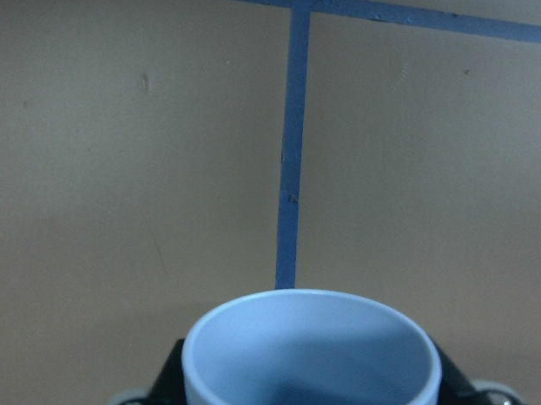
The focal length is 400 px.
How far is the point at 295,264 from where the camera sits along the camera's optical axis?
0.658 feet

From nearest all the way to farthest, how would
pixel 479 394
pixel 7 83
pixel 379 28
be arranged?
pixel 479 394 → pixel 7 83 → pixel 379 28

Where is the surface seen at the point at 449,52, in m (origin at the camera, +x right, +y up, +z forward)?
(0.095, 0.080, 0.214)

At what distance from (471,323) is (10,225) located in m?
0.23

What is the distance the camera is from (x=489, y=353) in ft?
0.70

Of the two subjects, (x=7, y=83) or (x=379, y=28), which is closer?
(x=7, y=83)

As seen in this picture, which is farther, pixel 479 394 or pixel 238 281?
pixel 238 281

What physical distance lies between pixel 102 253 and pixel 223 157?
0.239 ft

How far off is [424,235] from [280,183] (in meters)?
0.08

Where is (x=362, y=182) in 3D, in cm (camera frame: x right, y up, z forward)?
(4.7, 1.0, 20.6)

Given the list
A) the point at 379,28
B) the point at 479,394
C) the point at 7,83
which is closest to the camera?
the point at 479,394

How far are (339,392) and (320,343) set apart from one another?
0.81 inches

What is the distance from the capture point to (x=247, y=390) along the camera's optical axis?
16.5 cm

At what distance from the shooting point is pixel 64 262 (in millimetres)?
186

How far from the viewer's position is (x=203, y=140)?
0.20 m

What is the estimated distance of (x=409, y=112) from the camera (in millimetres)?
210

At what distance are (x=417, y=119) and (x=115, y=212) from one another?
0.519 feet

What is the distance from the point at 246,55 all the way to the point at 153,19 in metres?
0.05

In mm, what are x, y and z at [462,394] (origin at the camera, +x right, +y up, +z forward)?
(53, -53, 111)

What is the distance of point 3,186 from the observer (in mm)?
184

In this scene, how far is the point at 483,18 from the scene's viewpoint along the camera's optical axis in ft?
0.71

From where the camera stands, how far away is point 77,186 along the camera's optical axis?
0.19 metres
